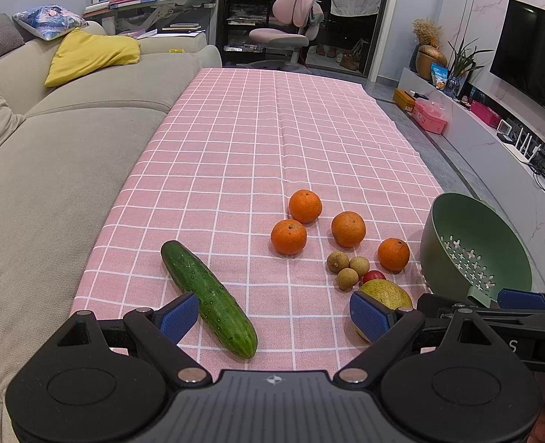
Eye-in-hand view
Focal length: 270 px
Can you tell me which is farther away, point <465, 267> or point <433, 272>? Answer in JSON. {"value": "point <465, 267>"}
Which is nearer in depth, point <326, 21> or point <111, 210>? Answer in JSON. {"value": "point <111, 210>"}
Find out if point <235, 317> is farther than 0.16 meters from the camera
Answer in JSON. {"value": true}
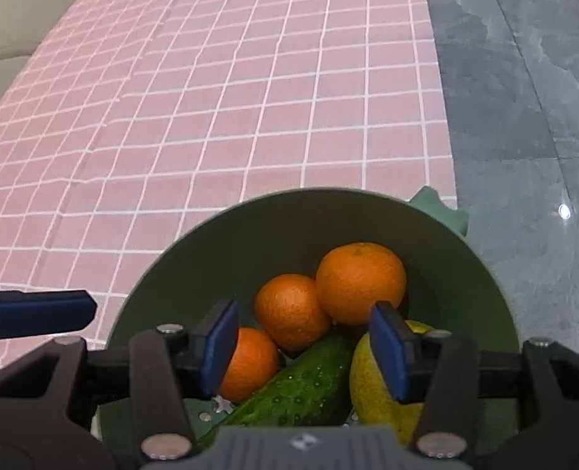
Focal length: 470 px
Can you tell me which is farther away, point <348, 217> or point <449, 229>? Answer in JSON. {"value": "point <348, 217>"}
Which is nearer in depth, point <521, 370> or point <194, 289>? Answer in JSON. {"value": "point <521, 370>"}
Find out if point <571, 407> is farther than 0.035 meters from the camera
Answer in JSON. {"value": true}
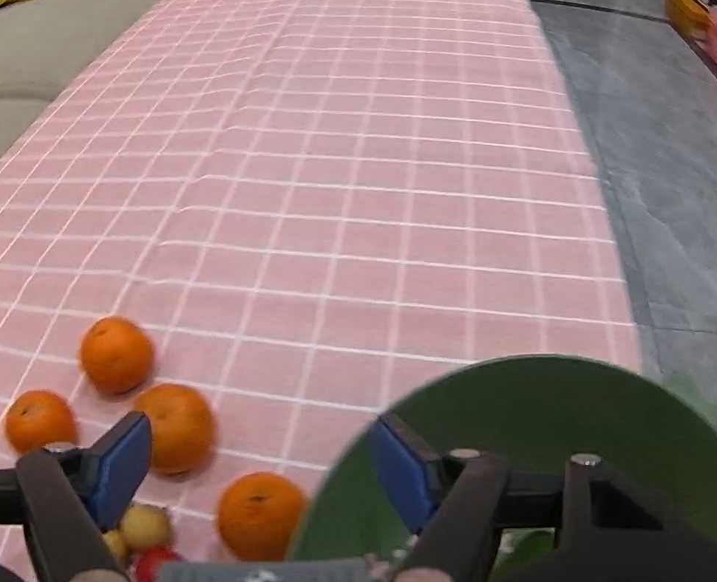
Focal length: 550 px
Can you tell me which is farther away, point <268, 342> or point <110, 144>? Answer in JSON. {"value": "point <110, 144>"}
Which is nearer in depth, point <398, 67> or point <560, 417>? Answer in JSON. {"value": "point <560, 417>"}
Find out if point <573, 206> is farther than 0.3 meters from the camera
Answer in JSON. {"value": true}
